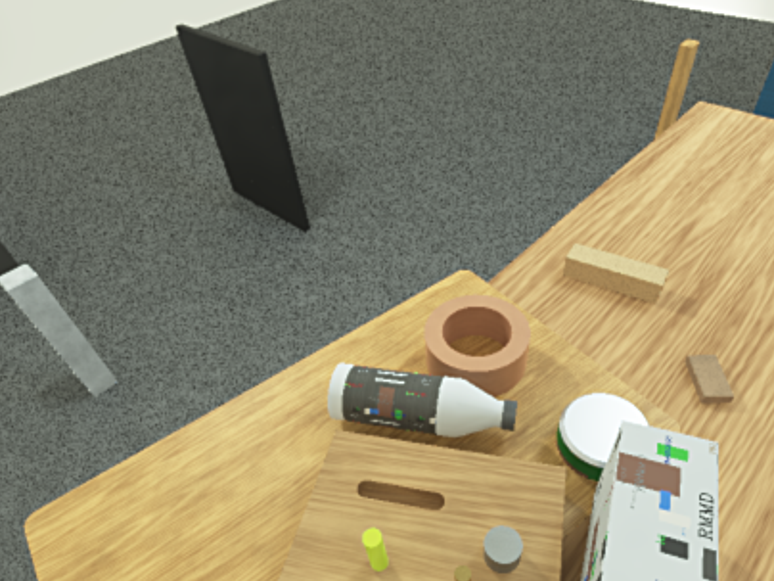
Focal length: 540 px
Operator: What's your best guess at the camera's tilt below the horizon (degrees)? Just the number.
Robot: 41
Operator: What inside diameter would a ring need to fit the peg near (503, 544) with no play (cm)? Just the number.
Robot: 3
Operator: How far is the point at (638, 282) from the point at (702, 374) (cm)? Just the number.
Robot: 14
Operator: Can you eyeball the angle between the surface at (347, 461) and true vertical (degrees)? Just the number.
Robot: 90
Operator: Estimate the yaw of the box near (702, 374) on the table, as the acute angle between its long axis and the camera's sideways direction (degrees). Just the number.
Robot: 86
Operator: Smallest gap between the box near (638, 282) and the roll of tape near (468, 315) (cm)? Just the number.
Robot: 13
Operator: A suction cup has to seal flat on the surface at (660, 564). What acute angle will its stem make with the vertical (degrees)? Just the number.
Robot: 0
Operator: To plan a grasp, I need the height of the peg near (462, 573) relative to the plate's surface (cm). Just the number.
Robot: 4
